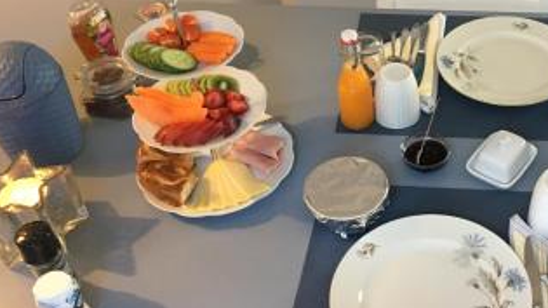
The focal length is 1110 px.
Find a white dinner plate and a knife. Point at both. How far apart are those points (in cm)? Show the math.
White dinner plate: at (430, 301), depth ~ 144.1 cm
Knife: at (538, 301), depth ~ 143.2 cm
Difference in the image plane ~ 13.9 cm
Depth difference = 144.1 - 143.2 = 0.9 cm
Distance = sqrt(difference in the image plane**2 + depth difference**2) = sqrt(13.9**2 + 0.9**2) = 13.9 cm
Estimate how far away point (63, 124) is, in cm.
160.2
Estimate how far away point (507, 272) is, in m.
1.454
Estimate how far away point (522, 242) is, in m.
1.497
